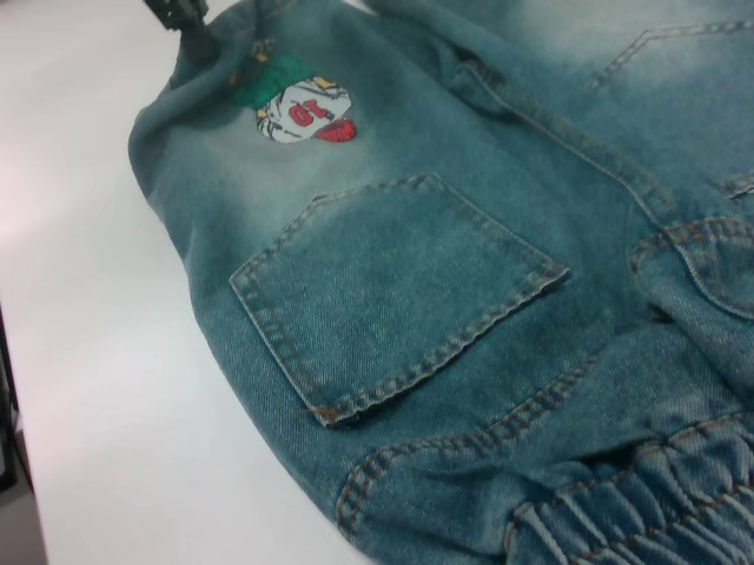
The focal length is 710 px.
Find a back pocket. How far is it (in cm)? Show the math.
Pixel: (385, 279)
Edge pixels: (277, 360), (476, 208)
Size in the image = sqrt((476 - 277)^2 + (360 - 208)^2) = 250 px
True size: about 12.2 cm
Depth = focal length * true size / size in the image = 710 * 12.2 / 250 = 34.6 cm
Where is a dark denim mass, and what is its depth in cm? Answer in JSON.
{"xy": [460, 220], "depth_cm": 34.6}
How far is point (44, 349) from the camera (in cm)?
36.9
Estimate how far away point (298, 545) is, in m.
0.26
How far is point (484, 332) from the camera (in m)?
0.29
